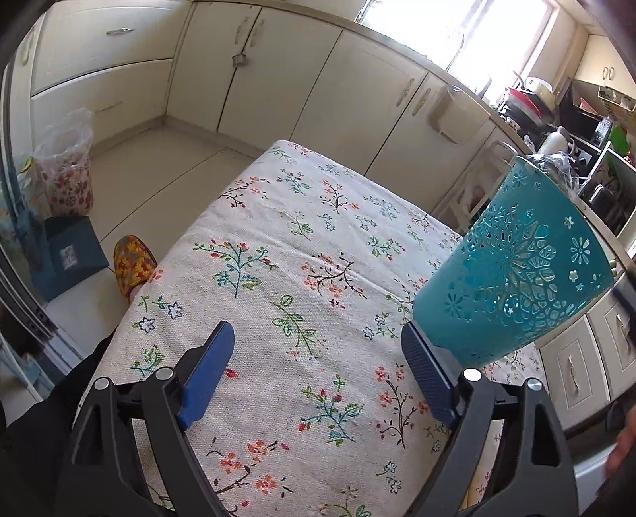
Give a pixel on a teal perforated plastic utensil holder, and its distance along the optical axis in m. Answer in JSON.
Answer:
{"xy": [517, 271], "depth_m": 0.114}

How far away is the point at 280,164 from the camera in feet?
0.866

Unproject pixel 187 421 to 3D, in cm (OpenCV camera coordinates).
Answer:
(-4.2, 5.3, 5.8)

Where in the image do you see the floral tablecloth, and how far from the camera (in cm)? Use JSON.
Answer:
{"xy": [278, 278], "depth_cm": 16.5}

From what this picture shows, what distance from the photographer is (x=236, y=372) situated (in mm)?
112

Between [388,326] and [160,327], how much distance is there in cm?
15.8

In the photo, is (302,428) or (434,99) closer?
(302,428)

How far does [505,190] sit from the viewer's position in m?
0.129

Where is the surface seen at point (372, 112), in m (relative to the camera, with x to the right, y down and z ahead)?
(0.227, -0.584, 0.845)

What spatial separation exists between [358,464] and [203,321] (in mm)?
120

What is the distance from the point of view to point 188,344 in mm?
109

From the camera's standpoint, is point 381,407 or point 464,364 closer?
point 381,407

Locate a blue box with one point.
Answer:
(72, 255)

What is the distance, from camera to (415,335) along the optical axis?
0.331ft

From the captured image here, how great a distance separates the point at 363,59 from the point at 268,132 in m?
0.529

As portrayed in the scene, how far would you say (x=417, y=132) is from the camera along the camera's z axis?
85.1 cm

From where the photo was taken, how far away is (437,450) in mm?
118

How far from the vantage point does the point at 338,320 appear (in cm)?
16.5

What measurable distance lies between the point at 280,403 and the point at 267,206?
0.158 meters

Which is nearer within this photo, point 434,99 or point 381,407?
point 381,407
